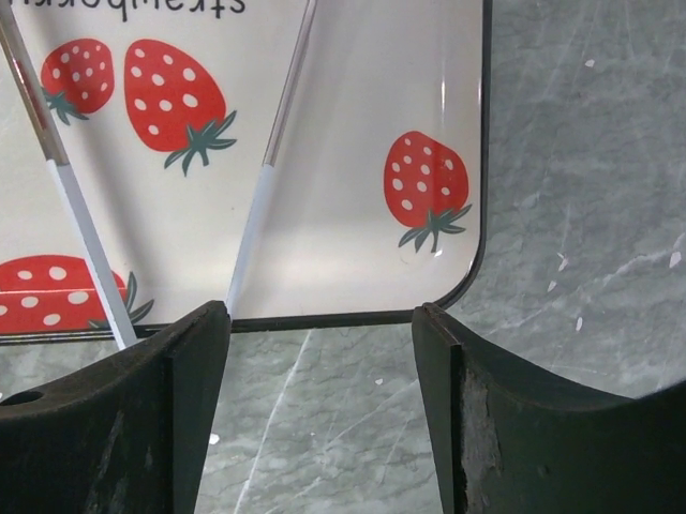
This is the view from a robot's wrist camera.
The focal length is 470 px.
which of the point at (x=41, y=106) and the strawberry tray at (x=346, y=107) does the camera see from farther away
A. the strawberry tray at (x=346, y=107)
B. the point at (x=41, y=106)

A

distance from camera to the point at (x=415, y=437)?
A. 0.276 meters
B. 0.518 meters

A

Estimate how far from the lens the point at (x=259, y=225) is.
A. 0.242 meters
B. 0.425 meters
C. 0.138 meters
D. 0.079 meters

A

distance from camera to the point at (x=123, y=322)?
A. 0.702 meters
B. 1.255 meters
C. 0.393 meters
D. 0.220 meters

D

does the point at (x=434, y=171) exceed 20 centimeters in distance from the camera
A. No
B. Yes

B

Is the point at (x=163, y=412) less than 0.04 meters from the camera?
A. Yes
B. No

B

